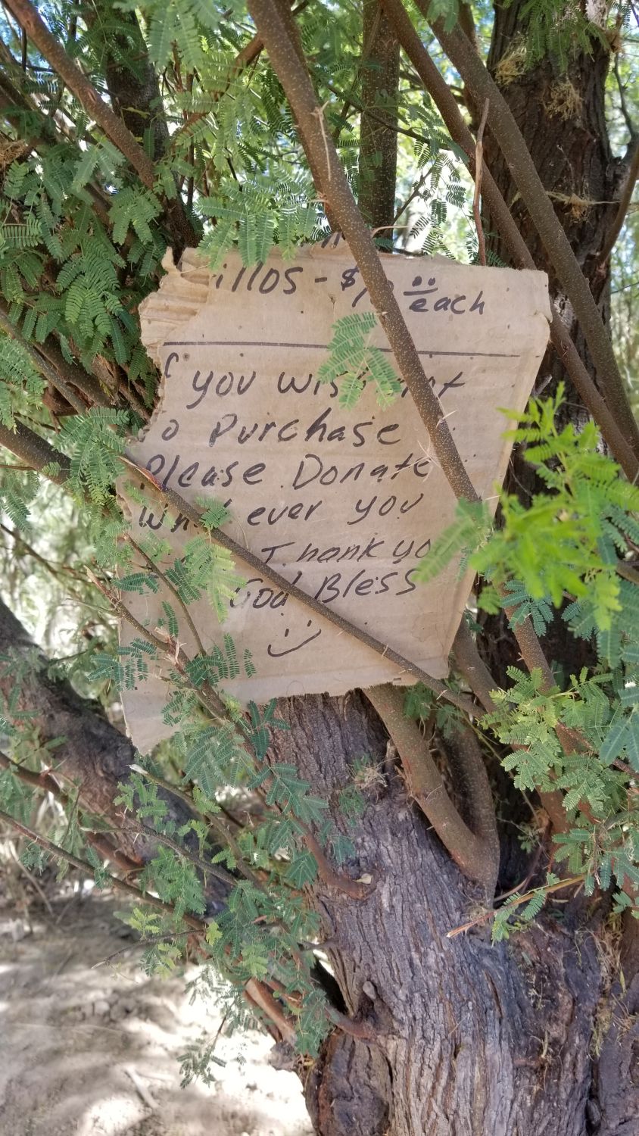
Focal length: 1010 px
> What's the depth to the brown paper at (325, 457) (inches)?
30.1 in
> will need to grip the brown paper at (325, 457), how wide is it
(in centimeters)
26.0 cm
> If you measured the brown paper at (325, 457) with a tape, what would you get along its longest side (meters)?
0.410 m
